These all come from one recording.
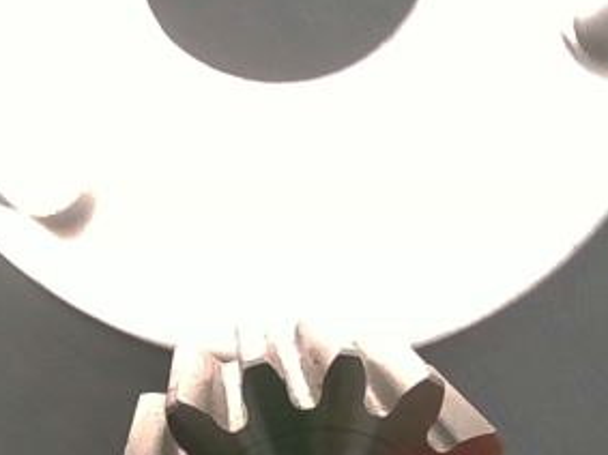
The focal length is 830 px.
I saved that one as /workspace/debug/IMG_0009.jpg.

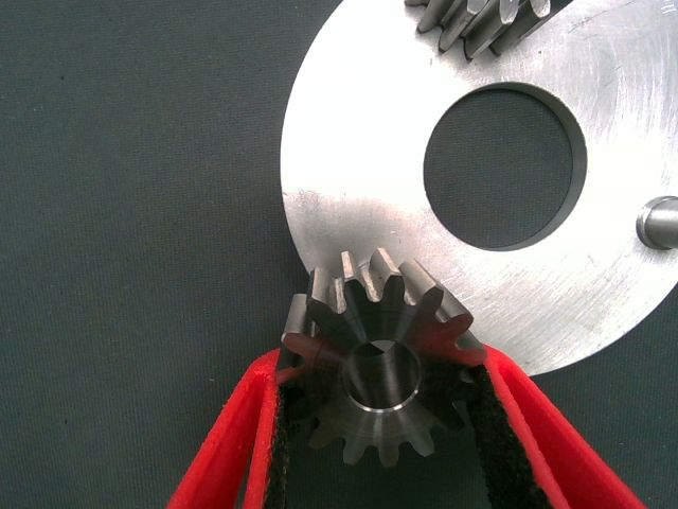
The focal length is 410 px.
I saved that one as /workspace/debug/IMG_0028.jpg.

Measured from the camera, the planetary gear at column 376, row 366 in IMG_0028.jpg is 0.089 m away.
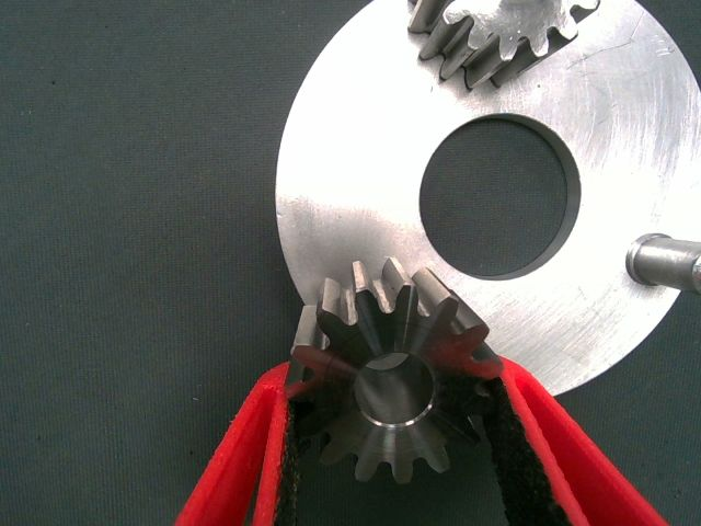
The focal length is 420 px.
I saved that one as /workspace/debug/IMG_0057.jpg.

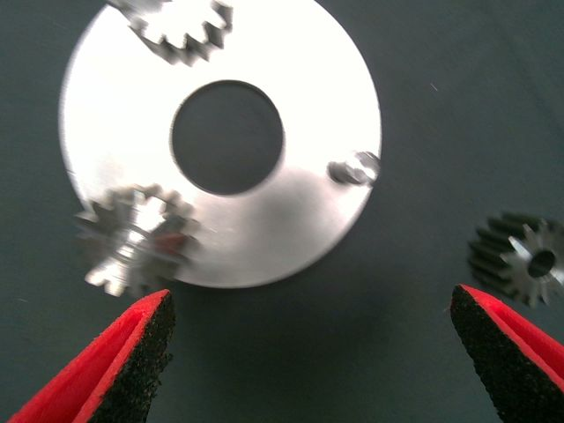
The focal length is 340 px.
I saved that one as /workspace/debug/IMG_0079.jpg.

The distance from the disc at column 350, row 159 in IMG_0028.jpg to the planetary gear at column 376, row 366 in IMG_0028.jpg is 0.064 m.
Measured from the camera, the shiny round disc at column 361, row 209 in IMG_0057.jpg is 0.128 m away.
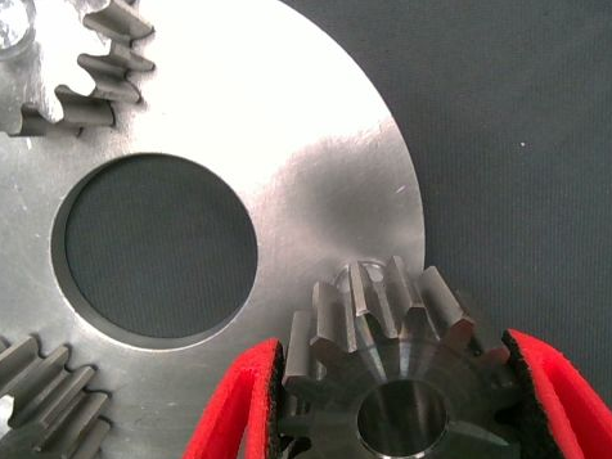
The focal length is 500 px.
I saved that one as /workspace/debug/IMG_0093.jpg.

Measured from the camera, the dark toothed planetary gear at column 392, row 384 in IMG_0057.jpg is 0.089 m away.
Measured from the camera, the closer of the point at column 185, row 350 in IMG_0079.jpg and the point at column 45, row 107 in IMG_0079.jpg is the point at column 45, row 107 in IMG_0079.jpg.
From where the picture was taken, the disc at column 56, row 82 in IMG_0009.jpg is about 0.135 m away.
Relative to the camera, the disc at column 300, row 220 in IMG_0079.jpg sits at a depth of 0.162 m.
